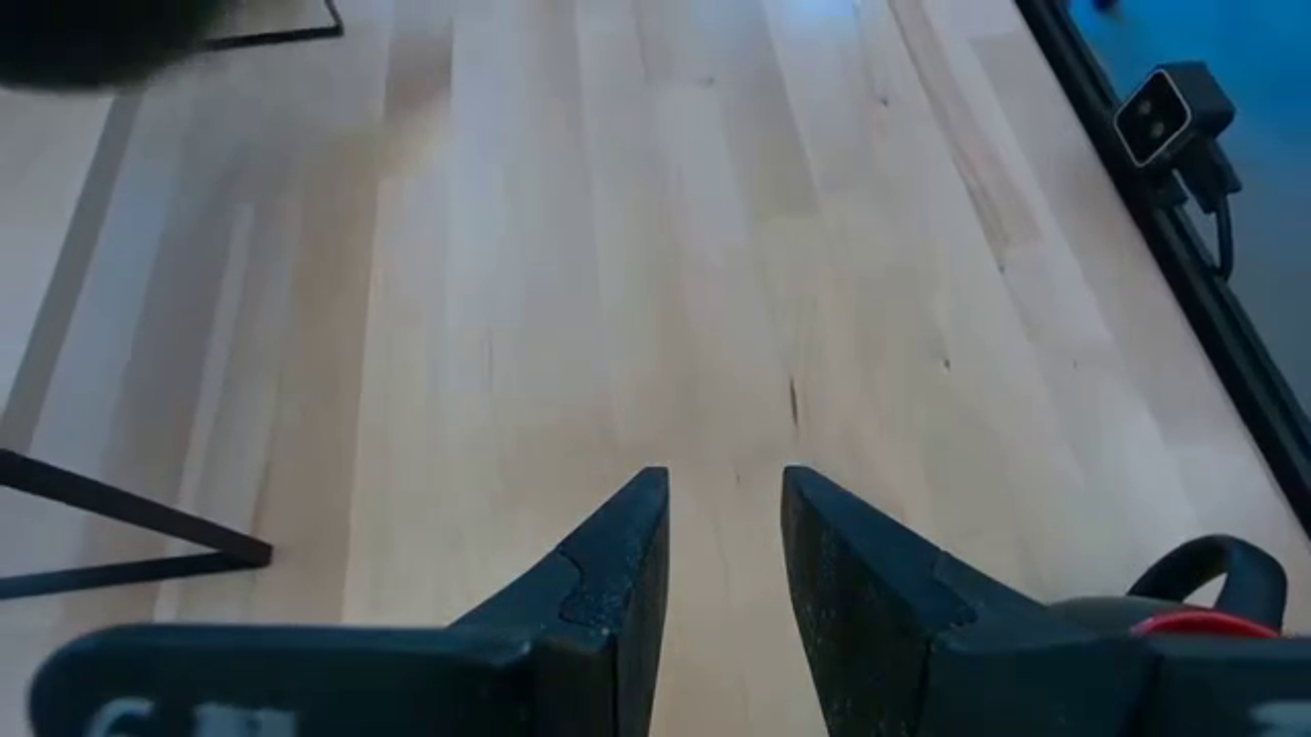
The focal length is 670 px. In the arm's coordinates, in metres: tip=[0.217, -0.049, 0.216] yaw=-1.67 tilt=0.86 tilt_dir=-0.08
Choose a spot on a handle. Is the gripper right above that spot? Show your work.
Handle: pixel (1217, 555)
Going straight down, the gripper lands at: (698, 655)
Error right in the picture ≈ 0.197 m
Error up in the picture ≈ 0.027 m
Picture right, in the arm's axes = (cos(yaw), sin(yaw)) = (cos(-1.67), sin(-1.67)) = (-0.099, -0.995)
Picture up, in the arm's axes = (-sin(yaw), cos(yaw)) = (0.995, -0.099)
Move = error right × picture right + error up × picture up = 0.197 × (-0.099, -0.995) + 0.027 × (0.995, -0.099) = (0.007, -0.199) m
Goal = tip + move = (0.217, -0.049) + (0.007, -0.199) = (0.224, -0.248) m
Length of the move = √(0.007² + (-0.199)²) = 0.199 m
Lined up (within 0.02 m)? 0.199 ≥ 0.02, so no
